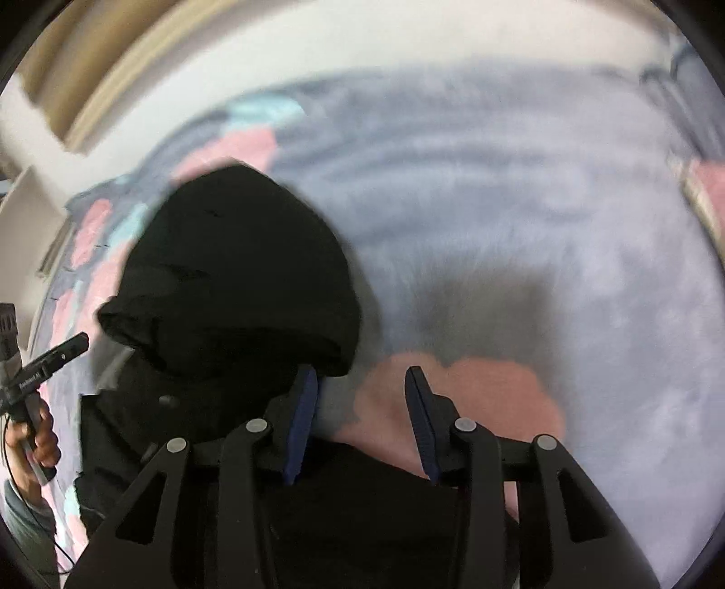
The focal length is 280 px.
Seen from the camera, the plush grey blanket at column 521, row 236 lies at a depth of 0.170 meters.
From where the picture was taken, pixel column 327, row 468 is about 0.155 meters away.
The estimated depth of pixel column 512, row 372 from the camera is 0.148 meters.
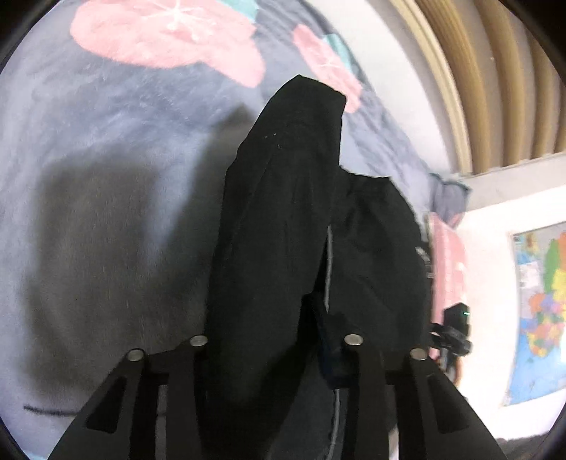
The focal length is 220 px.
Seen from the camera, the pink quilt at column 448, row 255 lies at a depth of 0.573 meters.
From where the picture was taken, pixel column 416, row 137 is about 0.586 meters away.
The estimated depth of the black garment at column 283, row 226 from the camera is 0.112 meters.
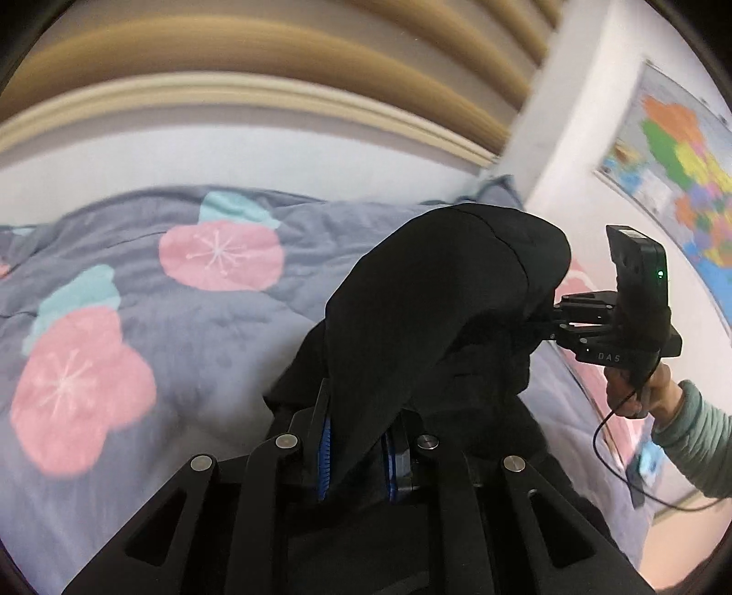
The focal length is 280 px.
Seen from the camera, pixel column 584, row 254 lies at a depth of 0.676 meters.
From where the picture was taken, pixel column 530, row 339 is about 0.203 meters away.
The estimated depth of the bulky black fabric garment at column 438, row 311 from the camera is 0.084 meters.
